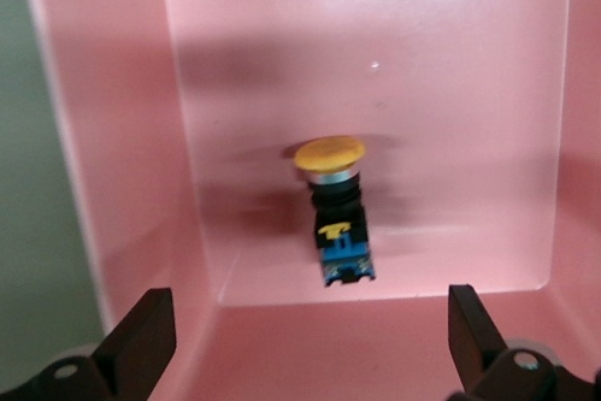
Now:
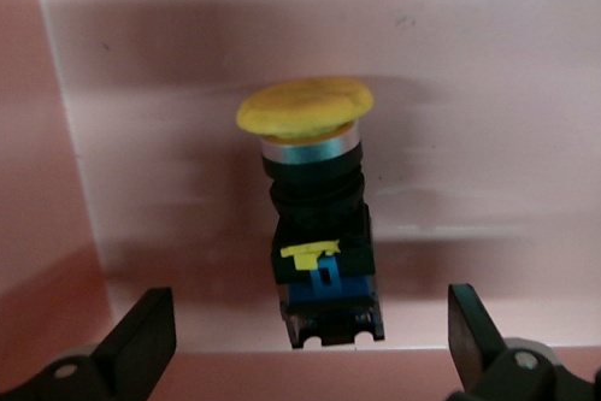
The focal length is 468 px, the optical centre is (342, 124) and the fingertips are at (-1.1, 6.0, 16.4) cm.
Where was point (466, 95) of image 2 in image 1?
[417, 143]
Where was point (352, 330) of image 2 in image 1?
[358, 276]
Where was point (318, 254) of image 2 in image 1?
[339, 230]
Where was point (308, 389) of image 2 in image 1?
[332, 320]
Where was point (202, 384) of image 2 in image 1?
[268, 321]
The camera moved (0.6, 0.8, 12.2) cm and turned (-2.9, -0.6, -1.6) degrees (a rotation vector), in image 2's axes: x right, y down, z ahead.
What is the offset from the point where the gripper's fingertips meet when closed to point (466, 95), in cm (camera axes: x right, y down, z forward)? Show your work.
In image 1: (417, 143)
Lens distortion: small
Without the rotation = (417, 143) rotated by (2.9, 0.6, 1.6) degrees = (422, 121)
Disparity in x = 422 - 466 = -44 px
Pixels from centre = 422 - 342 = 80 px
Depth = (focal length * move right - pixels from centre * move ahead) / disparity = (468 * 0.6 - 80 * 12.2) / (-44) = (280.8 - 976) / (-44) = -695.2 / (-44) = 15.8 cm
Right of the camera = (x - centre x) * depth / focal length = (466 - 342) * 15.8 / 468 = 4.2 cm
Down from the camera = (y - centre y) * depth / focal length = (95 - 124) * 15.8 / 468 = -1.0 cm
Offset = (right, down, depth) - fingertips = (4.2, -1.0, 15.8) - (-1.1, 6.0, 16.4) = (5.3, -7.0, -0.6) cm
Between the fingers? no
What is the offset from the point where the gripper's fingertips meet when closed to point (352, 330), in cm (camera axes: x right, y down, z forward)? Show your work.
In image 1: (358, 276)
Lens distortion: small
Without the rotation = (358, 276) rotated by (2.9, 0.6, 1.6) degrees = (359, 251)
Disparity in y = 251 - 330 = -79 px
Pixels from centre = 251 - 124 = 127 px
Depth = (focal length * move down - pixels from centre * move ahead) / disparity = (468 * 0.8 - 127 * 12.2) / (-79) = (374.4 - 1549.4) / (-79) = -1175 / (-79) = 14.9 cm
Right of the camera = (x - centre x) * depth / focal length = (352 - 342) * 14.9 / 468 = 0.3 cm
Down from the camera = (y - centre y) * depth / focal length = (330 - 124) * 14.9 / 468 = 6.6 cm
Offset = (right, down, depth) - fingertips = (0.3, 6.6, 14.9) - (-1.1, 6.0, 16.4) = (1.4, 0.6, -1.5) cm
Between the fingers? yes
